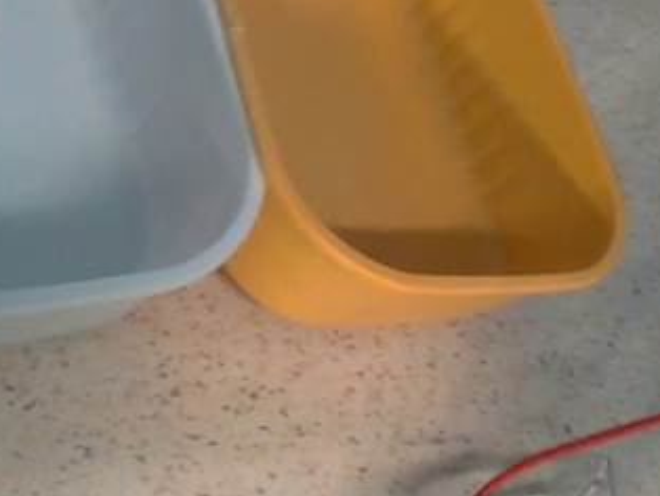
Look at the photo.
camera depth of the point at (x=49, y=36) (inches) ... 12
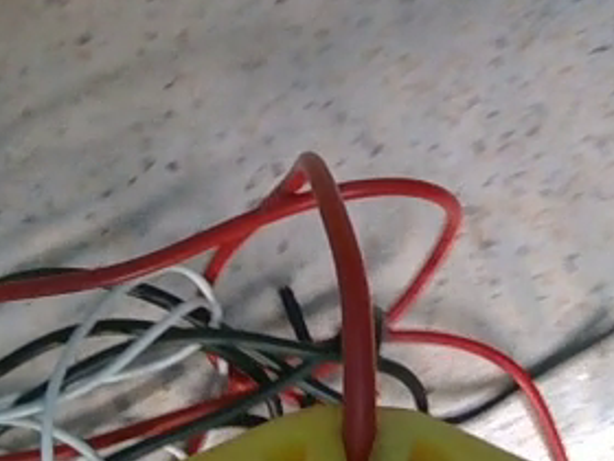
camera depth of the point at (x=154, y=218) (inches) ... 8
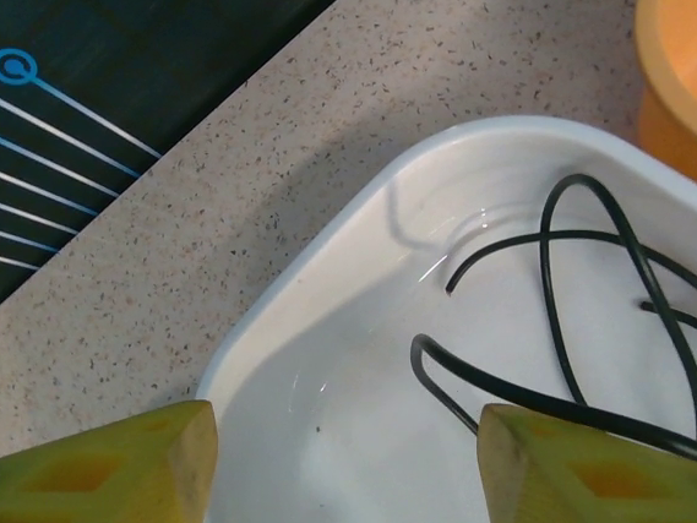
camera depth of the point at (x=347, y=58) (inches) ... 10
